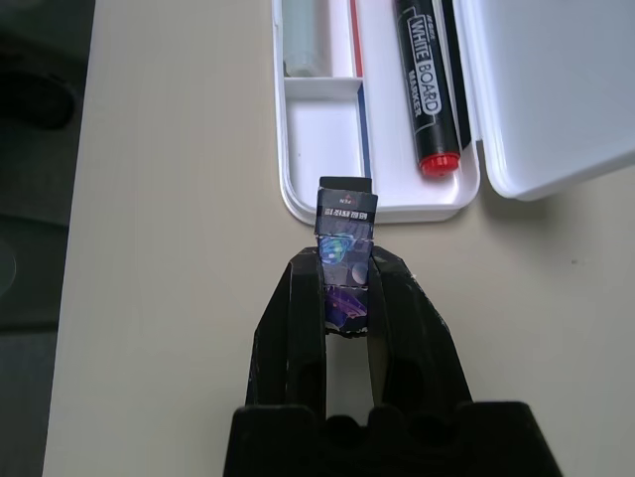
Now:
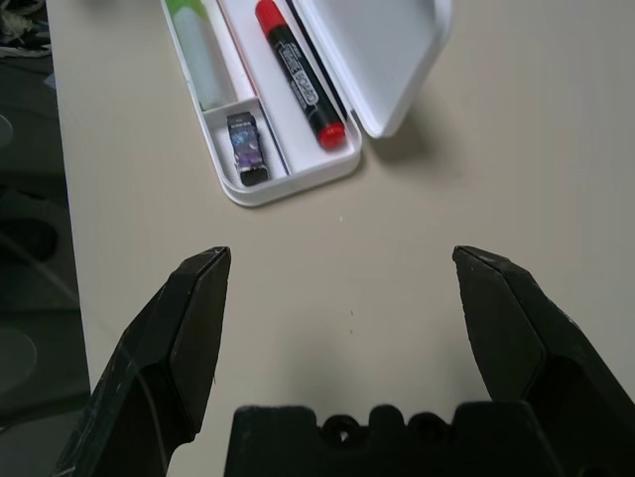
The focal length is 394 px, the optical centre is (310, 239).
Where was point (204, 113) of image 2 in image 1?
[286, 80]
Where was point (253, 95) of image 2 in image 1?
[354, 74]
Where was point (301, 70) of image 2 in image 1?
[429, 59]
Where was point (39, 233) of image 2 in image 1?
[55, 98]
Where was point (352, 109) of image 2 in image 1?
[479, 140]
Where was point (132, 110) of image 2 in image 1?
[192, 39]
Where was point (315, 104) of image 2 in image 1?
[433, 115]
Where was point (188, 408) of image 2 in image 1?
on the gripper
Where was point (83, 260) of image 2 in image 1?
[83, 230]
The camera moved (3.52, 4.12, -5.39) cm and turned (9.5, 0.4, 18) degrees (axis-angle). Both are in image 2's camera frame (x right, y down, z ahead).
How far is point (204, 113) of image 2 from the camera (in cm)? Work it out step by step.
Same point in image 1: (286, 80)
Lens distortion: small
Without the rotation = (286, 80) rotated by (-9.5, -0.4, -18) degrees = (249, 165)
Disparity in y = 165 - 113 = 52 px
Pixels from centre = 165 - 239 = -74 px
Depth = (focal length · move down - pixels from centre · move ahead) / disparity = (394 · 4.12 - (-74) · (-5.39)) / 52 = (1623.28 - 398.86) / 52 = 1224.42 / 52 = 23.5 cm
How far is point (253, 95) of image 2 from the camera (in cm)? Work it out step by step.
Same point in image 1: (354, 74)
Lens distortion: small
Without the rotation = (354, 74) rotated by (-9.5, -0.4, -18) degrees = (309, 141)
Disparity in x = 309 - 253 = 56 px
Pixels from centre = 309 - 310 = -1 px
Depth = (focal length · move right - pixels from centre · move ahead) / disparity = (394 · 3.52 - (-1) · (-5.39)) / 56 = (1386.88 - 5.39) / 56 = 1381.49 / 56 = 24.7 cm
